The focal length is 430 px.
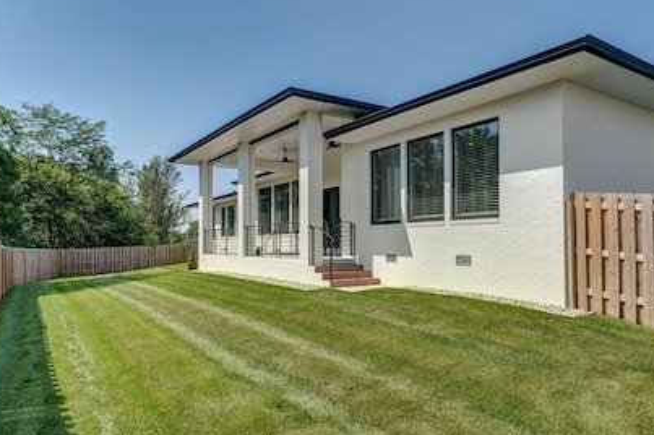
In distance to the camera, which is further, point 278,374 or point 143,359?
point 143,359

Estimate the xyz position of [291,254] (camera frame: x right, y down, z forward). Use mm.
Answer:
(-1128, 1228, 14384)

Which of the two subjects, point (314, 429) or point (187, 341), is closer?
point (314, 429)

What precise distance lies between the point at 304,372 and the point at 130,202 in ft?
99.9

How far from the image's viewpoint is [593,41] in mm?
5783

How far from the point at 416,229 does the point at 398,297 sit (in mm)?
2024

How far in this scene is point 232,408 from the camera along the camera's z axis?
3.71 m

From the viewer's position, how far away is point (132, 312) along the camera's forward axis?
8689mm

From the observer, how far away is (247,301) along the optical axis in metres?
8.84

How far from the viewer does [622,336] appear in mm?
5005

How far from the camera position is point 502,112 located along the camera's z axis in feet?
25.7

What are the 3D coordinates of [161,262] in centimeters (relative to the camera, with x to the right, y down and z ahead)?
(-986, 275, 2691)

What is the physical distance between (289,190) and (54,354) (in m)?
11.4

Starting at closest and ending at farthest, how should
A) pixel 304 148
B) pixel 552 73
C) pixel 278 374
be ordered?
pixel 278 374
pixel 552 73
pixel 304 148

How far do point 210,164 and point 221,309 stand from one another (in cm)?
1174

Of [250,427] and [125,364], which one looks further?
[125,364]

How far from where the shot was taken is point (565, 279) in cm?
656

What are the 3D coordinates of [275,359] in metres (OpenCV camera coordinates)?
(-0.59, 1.66, 5.03)

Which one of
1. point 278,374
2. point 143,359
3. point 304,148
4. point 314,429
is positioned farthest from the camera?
point 304,148

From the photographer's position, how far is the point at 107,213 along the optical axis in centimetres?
2908

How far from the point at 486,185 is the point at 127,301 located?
8.35 m

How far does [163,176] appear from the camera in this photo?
37.7 metres

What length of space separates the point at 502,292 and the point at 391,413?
16.2ft
